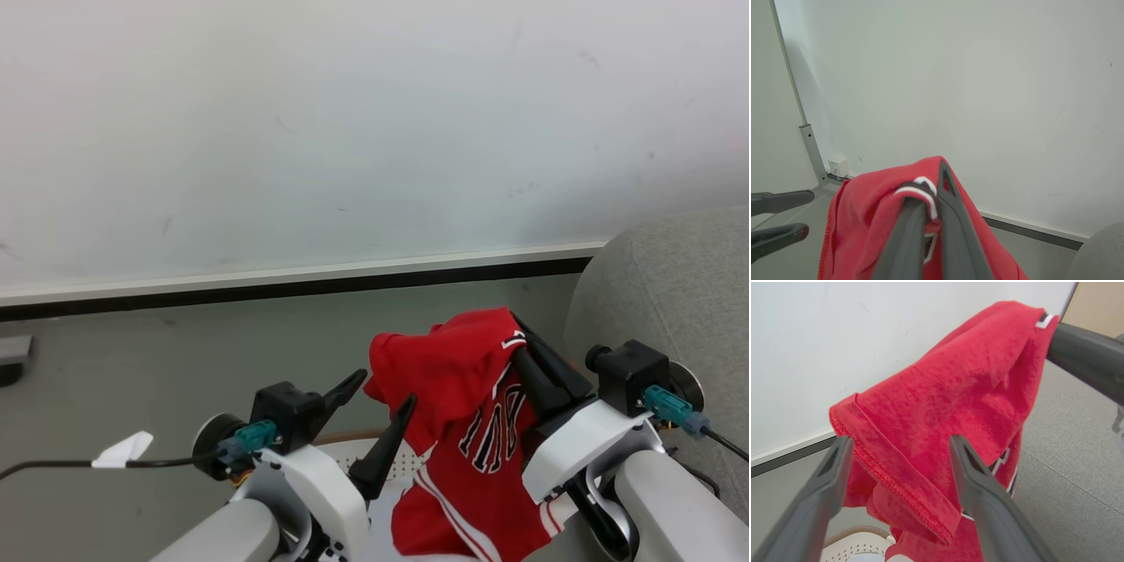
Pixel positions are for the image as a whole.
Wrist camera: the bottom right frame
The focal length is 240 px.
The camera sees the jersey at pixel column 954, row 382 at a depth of 13 centimetres.
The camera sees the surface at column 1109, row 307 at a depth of 136 centimetres.
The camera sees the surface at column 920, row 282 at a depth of 71 centimetres.
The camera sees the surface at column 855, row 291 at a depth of 58 centimetres.
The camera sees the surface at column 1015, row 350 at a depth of 13 centimetres.
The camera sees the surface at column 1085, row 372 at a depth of 14 centimetres.
